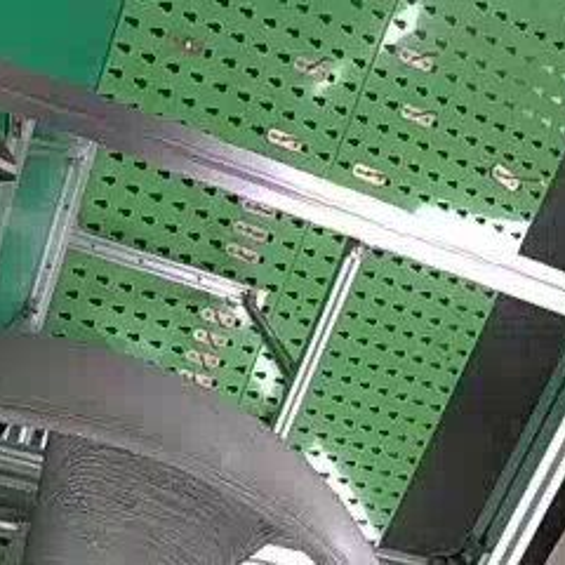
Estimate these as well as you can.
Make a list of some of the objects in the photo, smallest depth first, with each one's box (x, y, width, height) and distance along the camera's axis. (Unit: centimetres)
- aluminum profile frame: [273, 242, 92, 196]; 67.0 cm
- aluminum profile frame: [19, 139, 78, 193]; 95.4 cm
- aluminum profile frame: [71, 228, 183, 78]; 106.6 cm
- green perforated pegboard: [45, 252, 214, 151]; 109.5 cm

